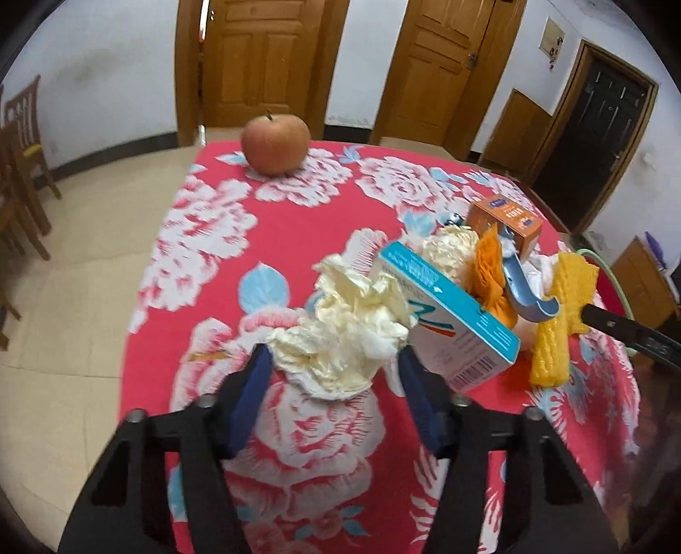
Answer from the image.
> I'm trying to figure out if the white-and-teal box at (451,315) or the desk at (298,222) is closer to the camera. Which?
the white-and-teal box
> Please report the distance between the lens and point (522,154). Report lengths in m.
about 1.957 m
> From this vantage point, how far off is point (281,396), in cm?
about 12.2 cm
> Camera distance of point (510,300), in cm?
about 13.1 cm
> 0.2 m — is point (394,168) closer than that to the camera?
no
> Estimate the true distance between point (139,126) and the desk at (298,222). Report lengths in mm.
about 1809 mm
